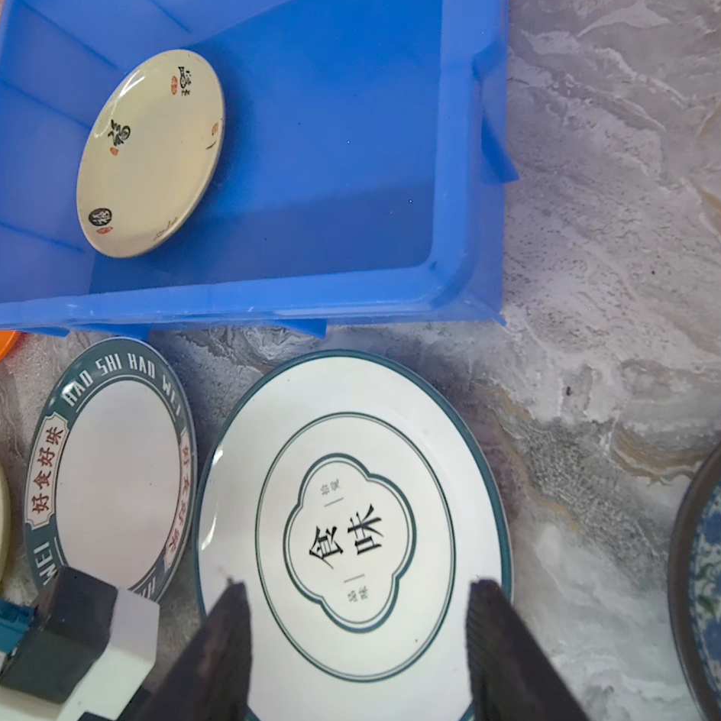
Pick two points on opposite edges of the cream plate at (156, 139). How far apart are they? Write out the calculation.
True size ≈ 15.1 cm
Edges: (110, 256), (191, 52)
Size in the image = √((191 − 110)² + (256 − 52)²) = 219 px
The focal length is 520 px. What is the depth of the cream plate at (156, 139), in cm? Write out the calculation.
Depth = focal length × true size ÷ size in the image = 520 × 15.1 ÷ 219 = 35.9 cm
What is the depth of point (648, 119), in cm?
23.0
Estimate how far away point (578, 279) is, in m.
0.23
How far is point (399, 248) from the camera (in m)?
0.28
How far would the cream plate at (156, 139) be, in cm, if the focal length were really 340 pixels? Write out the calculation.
Depth = focal length × true size ÷ size in the image = 340 × 15.1 ÷ 219 = 23.4 cm
